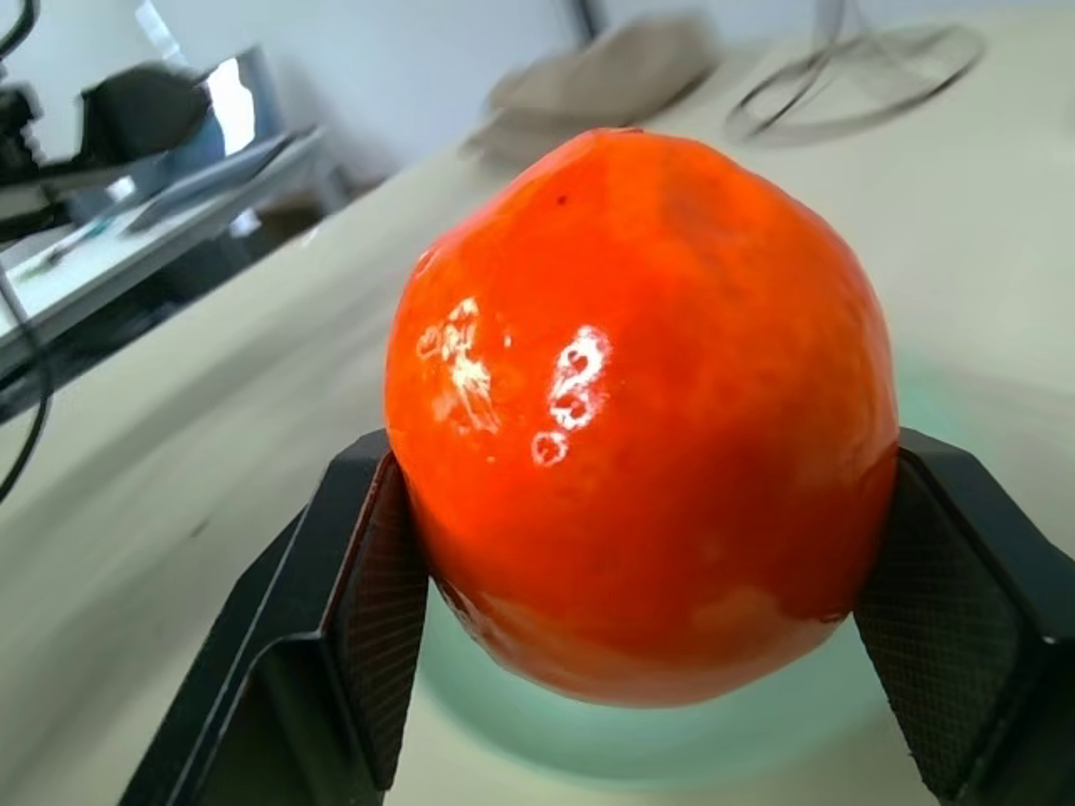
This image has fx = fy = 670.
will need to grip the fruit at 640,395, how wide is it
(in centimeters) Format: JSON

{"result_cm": 5.4}

